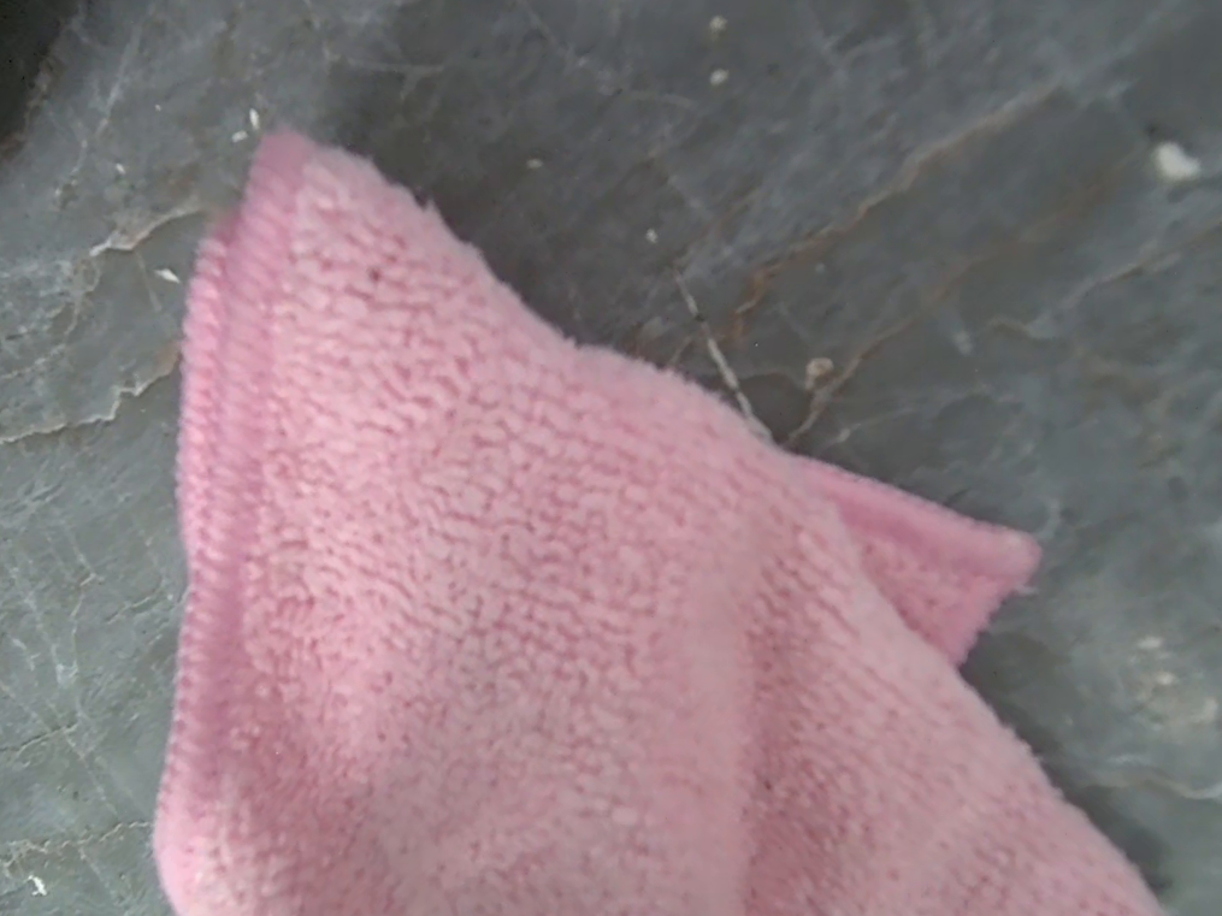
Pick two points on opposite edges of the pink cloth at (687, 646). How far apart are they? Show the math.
True size ≈ 11.5 cm
Opposite edges: (155, 854), (996, 526)
Apparent size = √((996 − 155)² + (854 − 526)²) = 903 px
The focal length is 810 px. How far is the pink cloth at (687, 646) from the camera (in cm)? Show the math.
Depth = focal length × true size / apparent size = 810 × 11.5 / 903 = 10.3 cm
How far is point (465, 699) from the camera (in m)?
0.10
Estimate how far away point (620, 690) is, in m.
0.10
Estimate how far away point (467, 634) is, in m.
0.10
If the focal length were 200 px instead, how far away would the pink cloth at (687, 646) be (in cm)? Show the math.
Depth = focal length × true size / apparent size = 200 × 11.5 / 903 = 2.5 cm
